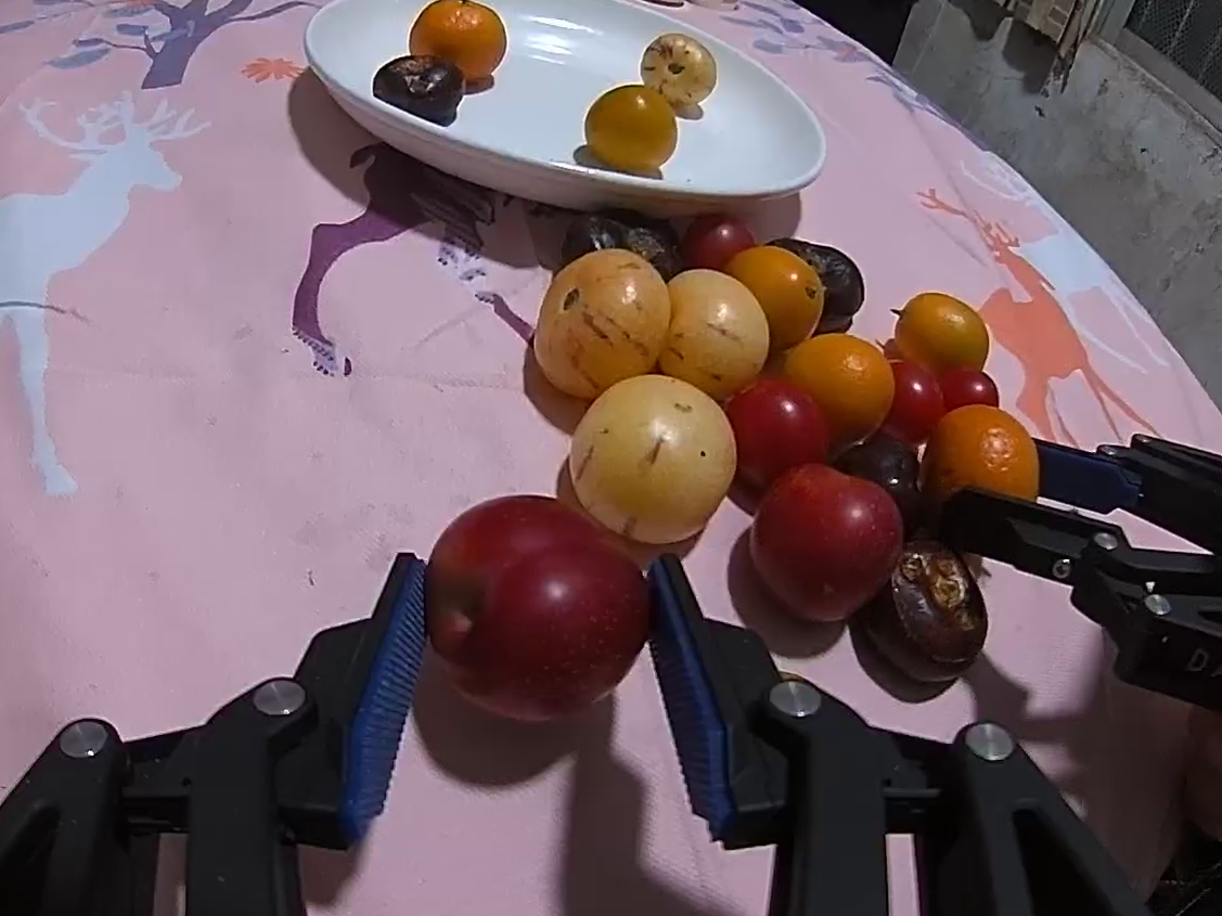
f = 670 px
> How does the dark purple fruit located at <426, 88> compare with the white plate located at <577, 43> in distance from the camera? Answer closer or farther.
closer
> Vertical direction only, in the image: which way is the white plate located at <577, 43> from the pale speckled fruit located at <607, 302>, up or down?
up
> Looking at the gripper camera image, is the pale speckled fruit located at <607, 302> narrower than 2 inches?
yes
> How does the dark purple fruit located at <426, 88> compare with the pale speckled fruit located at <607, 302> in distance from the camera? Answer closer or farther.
farther
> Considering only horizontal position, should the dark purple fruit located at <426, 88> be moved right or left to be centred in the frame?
right
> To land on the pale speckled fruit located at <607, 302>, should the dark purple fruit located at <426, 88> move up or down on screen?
down
